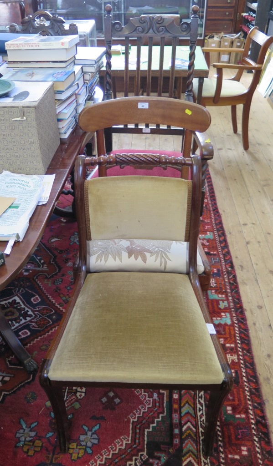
Q1. The green velvet seat cushion at [136, 332] width? Give it in feet. Number only.
A1. 1.4

Q2. Which is closest to the camera between the green velvet seat cushion at [136, 332] and the hardback book at [42, 42]?
A2. green velvet seat cushion

